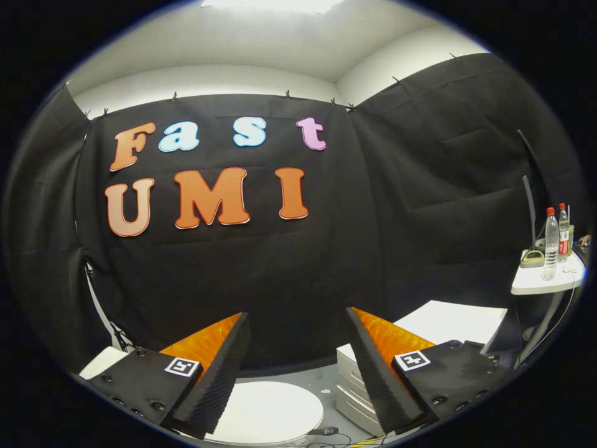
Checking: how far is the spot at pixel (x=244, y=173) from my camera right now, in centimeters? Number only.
103.2
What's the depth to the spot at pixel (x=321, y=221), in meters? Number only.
1.130
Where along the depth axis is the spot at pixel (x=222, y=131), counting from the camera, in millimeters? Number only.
1043
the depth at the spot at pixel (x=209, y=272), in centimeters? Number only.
92.2
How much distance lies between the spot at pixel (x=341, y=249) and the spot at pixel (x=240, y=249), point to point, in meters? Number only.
0.556
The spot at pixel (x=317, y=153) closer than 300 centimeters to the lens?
Yes
